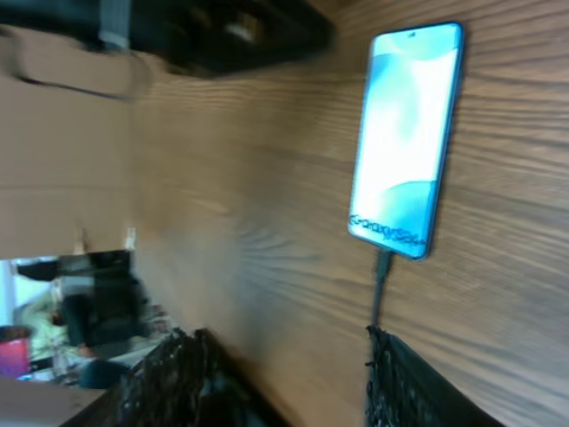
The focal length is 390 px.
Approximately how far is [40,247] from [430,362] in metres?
0.78

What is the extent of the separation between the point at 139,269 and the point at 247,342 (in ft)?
1.53

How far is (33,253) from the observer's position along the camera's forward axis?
2.525ft

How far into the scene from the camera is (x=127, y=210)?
0.88 m

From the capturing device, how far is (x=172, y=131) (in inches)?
25.44

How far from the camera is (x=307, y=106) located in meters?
0.36

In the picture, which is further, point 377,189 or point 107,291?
point 107,291

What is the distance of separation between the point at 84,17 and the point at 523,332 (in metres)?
0.30

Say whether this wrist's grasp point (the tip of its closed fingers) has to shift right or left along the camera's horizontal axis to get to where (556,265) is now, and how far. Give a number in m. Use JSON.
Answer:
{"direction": "right", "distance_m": 0.147}

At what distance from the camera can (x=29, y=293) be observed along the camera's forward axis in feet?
8.82

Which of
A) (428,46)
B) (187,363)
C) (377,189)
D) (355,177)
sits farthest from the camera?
(355,177)

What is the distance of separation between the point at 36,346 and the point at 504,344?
3.04 metres

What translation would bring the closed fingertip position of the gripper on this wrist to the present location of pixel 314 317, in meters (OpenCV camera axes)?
(0.028, 0.066, 0.278)

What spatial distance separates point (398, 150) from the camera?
277 mm

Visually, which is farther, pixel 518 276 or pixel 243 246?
pixel 243 246

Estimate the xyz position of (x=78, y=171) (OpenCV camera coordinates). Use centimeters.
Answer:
(-42.7, -8.8, 80.2)

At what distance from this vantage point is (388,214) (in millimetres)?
287

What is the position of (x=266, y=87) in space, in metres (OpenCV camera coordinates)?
(-0.020, -0.138, 0.419)

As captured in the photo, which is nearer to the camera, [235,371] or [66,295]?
[235,371]

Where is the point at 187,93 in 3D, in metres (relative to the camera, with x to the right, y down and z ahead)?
(-0.147, -0.184, 0.589)

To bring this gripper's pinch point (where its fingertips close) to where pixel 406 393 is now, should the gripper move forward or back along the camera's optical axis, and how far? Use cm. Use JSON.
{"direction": "back", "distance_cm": 2.4}

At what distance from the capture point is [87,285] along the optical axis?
272.5 centimetres

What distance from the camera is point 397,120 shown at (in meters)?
0.28

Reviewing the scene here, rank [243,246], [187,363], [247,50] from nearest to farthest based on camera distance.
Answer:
[187,363], [247,50], [243,246]

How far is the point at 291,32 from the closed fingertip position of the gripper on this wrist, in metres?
0.18

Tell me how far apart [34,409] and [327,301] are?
0.25 meters

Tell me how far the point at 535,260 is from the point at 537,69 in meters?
0.11
